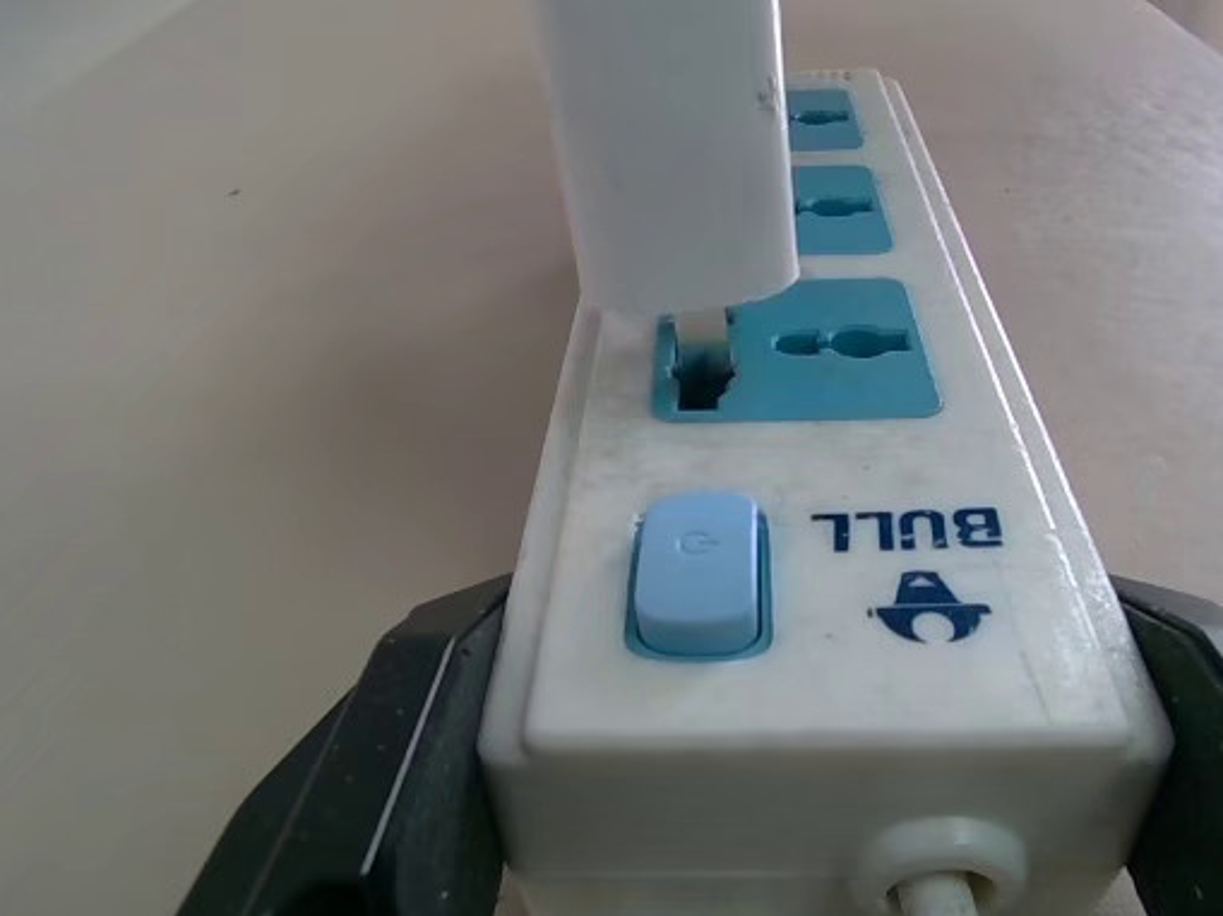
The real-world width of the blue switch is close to 0.5 inches.
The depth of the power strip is 3.4 inches.
